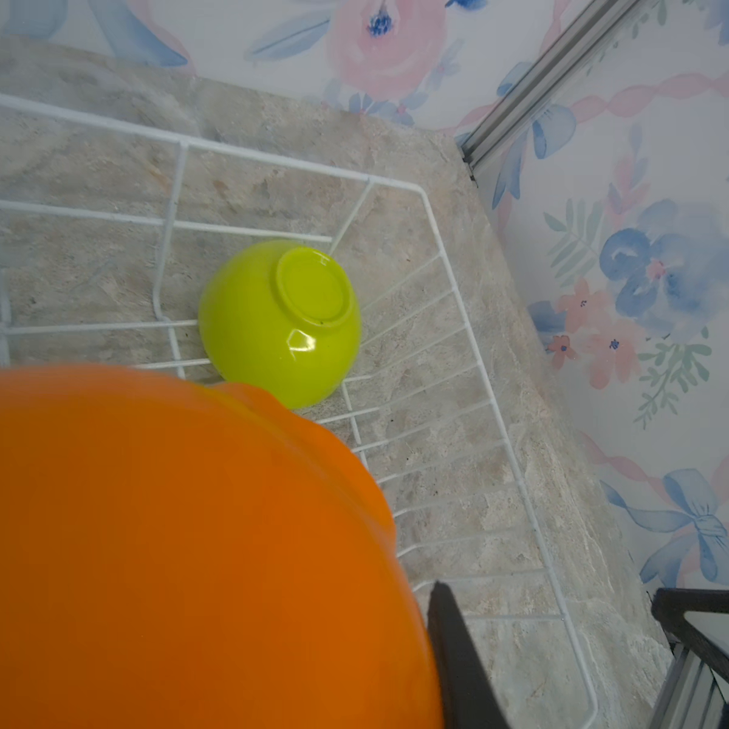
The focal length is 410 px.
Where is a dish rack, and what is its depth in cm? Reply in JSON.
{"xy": [412, 411], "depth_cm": 37.9}
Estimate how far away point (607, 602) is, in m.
0.46
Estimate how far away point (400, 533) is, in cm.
33.2
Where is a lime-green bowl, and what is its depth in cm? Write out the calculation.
Position in the image: (279, 305)
Edge pixels: (207, 285), (356, 353)
Span in pixels = sqrt((356 - 207)^2 + (353 - 285)^2) = 164 px
Physical span ≈ 10.0 cm
Distance = focal length * physical span / span in pixels = 410 * 10.0 / 164 = 25.0 cm
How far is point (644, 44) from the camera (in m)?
0.47
